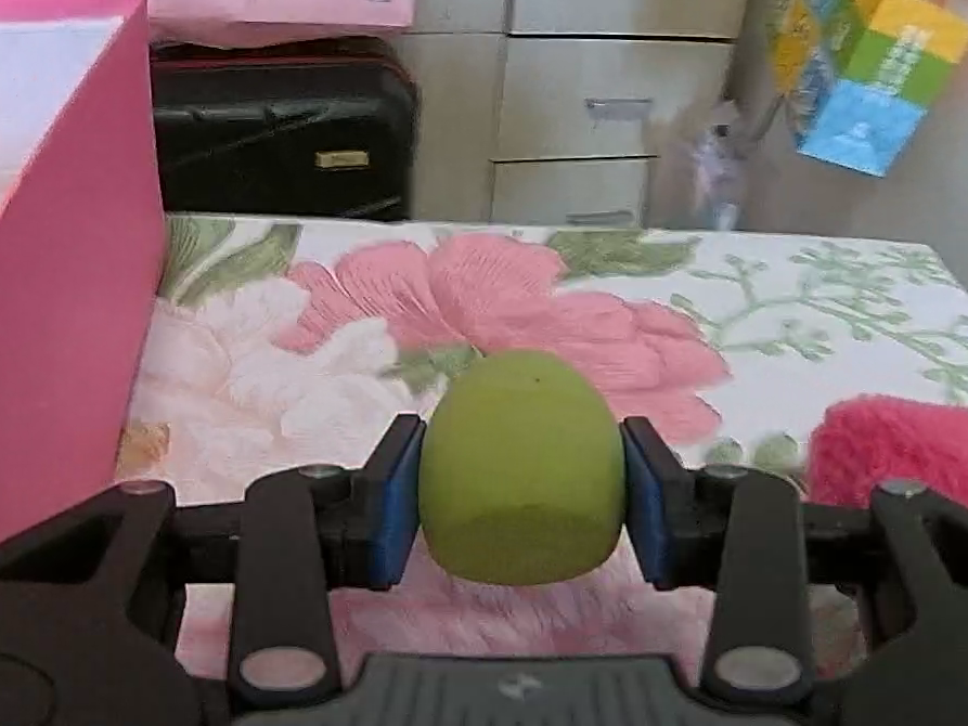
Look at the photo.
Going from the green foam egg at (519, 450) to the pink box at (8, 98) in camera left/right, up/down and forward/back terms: 19.0cm to the left, 8.7cm up and 13.7cm forward.
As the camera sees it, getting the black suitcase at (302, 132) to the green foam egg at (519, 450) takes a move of 20.3cm to the right, 14.3cm down and 63.5cm back.
